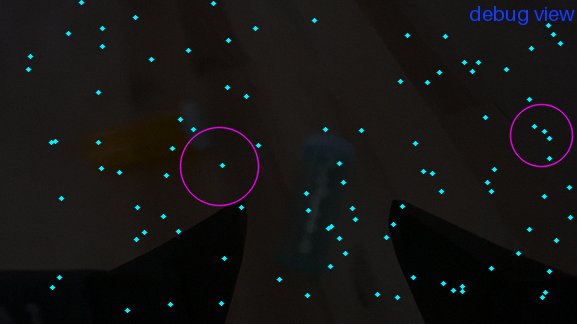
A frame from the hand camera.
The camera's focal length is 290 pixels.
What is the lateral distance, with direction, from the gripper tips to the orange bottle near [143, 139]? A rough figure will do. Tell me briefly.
Estimate: 9 centimeters left.
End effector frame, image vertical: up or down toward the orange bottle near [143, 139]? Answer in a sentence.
Nudge it up.
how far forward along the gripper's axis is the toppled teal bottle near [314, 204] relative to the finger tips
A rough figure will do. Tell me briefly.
Around 4 centimeters forward.
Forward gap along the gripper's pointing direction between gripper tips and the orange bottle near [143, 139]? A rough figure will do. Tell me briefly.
Approx. 5 centimeters.
